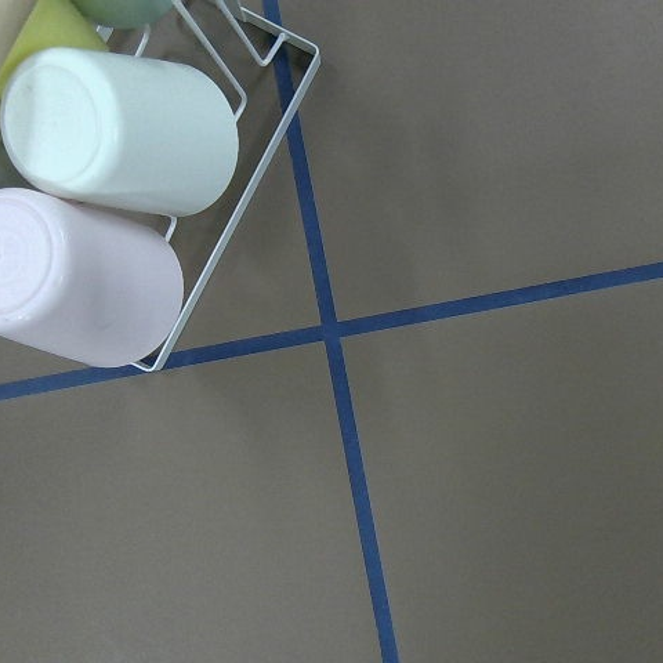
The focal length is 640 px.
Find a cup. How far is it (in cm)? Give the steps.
Position in the image: (68, 279)
Edge pixels: (38, 347), (83, 206)
Apparent size = √((83 - 38)² + (347 - 206)²) = 148 px
Physical size ≈ 5.5 cm
Depth = focal length · physical size / apparent size = 640 · 5.5 / 148 = 23.8 cm
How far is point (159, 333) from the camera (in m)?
0.274
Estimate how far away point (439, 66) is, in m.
0.391
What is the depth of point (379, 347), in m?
0.390
